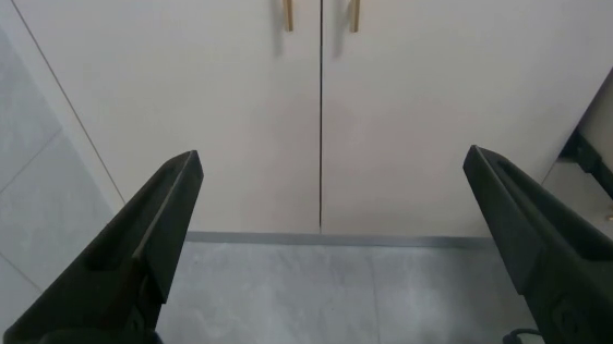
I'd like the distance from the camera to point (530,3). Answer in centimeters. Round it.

Roughly 41 centimeters from the viewpoint.

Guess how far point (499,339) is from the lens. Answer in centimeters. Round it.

Looks like 68 centimeters.

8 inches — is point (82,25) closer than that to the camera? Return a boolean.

false

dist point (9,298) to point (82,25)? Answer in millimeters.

Roughly 396 millimeters in a straight line.

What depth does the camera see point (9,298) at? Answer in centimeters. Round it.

49 centimeters or so.

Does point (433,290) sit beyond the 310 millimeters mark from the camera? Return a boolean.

true

